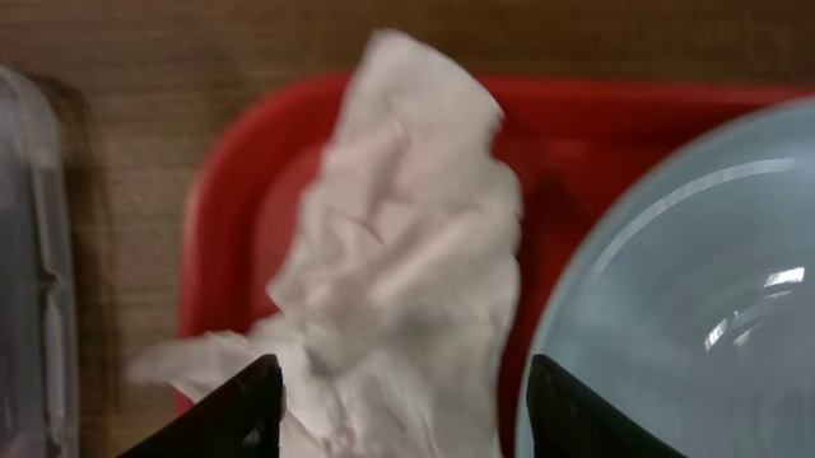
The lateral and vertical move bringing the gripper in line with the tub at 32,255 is eleven centimetres to the left and one centimetre up.
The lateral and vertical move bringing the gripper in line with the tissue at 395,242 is zero centimetres to the left and two centimetres up.
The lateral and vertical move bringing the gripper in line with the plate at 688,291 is nine centimetres to the right and zero centimetres up.
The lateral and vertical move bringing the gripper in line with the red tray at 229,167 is five centimetres to the left and four centimetres up.
